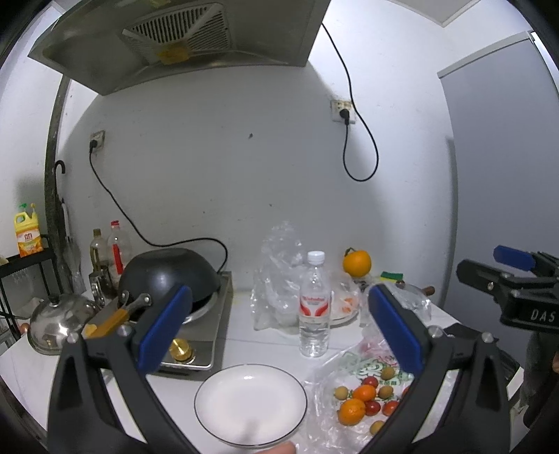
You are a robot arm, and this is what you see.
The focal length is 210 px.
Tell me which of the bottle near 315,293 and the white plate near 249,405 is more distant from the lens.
the bottle

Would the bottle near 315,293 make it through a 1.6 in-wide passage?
no

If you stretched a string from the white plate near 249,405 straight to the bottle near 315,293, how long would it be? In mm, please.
about 236 mm

